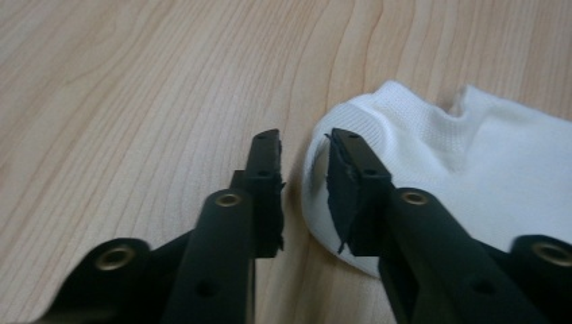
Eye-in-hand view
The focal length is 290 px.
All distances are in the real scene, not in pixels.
direct distance point 194,220–point 77,207: 4.9 cm
point 194,220 distance from lens: 11.4 cm
point 223,196 camera depth: 7.6 cm
